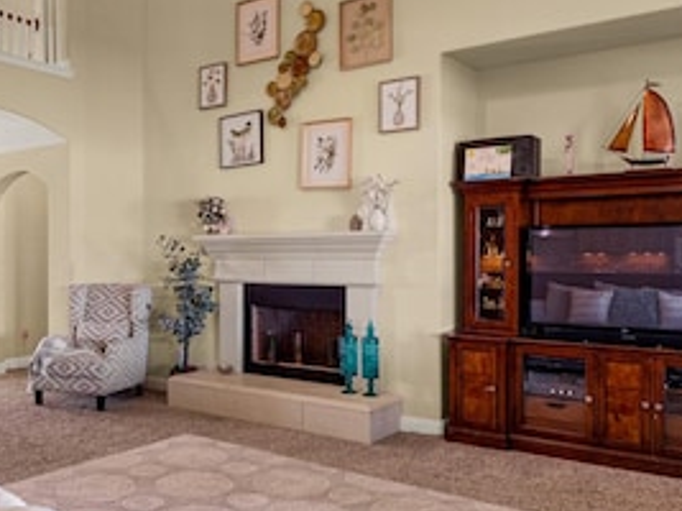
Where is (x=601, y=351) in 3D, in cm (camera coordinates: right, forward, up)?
(140, 444, -54)

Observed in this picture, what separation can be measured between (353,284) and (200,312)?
53.7 inches

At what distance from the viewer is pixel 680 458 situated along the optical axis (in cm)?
426

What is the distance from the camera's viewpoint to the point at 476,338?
4.74m

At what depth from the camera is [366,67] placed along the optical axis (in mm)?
5091

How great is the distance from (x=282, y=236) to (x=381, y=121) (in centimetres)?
103

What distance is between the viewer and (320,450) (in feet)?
14.2

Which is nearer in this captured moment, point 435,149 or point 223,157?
point 435,149

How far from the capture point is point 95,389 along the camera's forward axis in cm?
501

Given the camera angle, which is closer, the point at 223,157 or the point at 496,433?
the point at 496,433

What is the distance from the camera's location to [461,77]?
16.7ft

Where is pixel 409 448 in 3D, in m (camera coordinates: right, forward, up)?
(0.38, 4.51, -1.16)

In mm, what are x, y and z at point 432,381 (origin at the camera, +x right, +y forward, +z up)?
(558, 4937, -828)

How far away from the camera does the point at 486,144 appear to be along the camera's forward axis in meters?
4.79

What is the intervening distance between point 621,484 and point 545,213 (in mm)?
1585

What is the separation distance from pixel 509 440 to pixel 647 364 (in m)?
0.87

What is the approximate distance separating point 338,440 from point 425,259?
129 cm

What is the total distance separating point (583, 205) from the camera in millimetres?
4641

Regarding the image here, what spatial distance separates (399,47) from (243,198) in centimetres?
159

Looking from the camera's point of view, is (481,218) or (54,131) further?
(54,131)

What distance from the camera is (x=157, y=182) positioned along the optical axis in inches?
241
